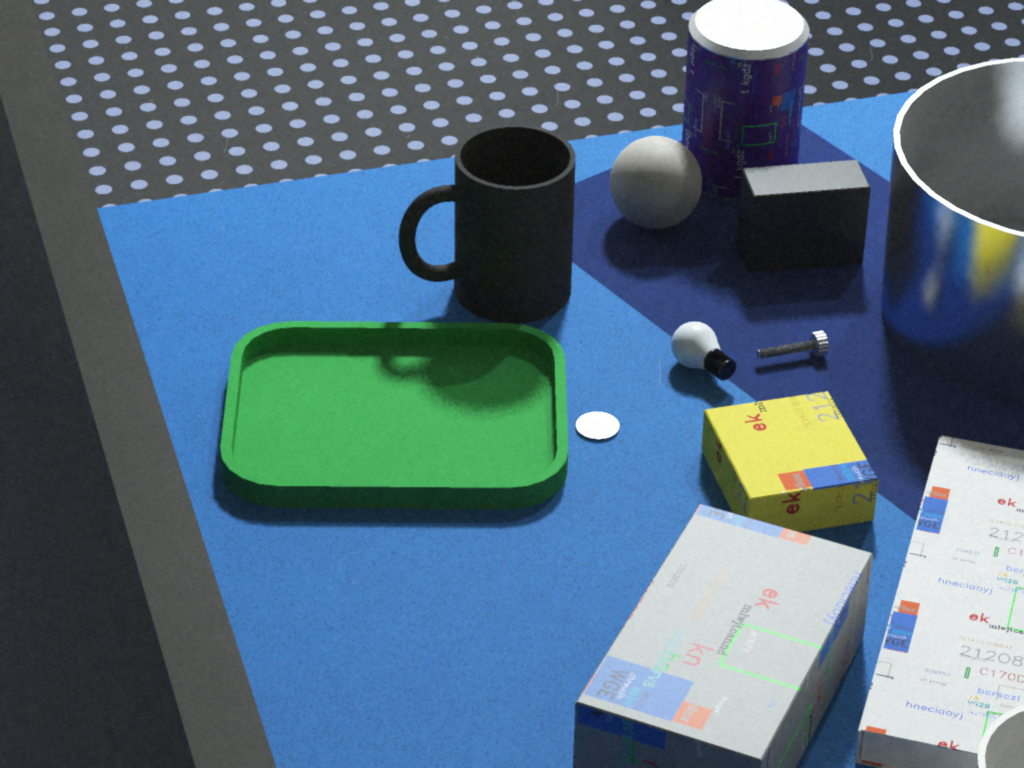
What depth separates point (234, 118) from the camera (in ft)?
10.554

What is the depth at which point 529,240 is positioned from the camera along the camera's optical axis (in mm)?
1696

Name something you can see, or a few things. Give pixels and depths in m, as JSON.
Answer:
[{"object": "bolt", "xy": [814, 345], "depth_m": 1.702}, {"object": "can", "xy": [743, 90], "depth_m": 1.784}]

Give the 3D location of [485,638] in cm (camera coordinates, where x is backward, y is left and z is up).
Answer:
(-150.8, 1.4, -13.1)

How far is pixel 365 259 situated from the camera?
178.1 cm

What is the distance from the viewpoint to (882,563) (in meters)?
1.560

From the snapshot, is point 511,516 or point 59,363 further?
point 511,516

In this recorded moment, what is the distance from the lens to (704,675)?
4.602 ft

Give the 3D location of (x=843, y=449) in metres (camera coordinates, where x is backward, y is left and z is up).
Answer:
(-1.590, -0.180, -0.035)

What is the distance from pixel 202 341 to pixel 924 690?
1.631 feet

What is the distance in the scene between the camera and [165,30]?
132.55 inches

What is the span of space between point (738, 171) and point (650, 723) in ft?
1.756

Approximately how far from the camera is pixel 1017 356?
5.426ft

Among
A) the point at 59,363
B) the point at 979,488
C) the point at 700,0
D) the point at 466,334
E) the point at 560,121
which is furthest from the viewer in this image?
the point at 700,0

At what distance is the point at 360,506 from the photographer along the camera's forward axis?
1.590 m

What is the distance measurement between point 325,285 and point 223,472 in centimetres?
19.4

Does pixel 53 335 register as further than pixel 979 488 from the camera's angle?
No

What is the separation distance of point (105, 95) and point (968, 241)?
178.5 centimetres
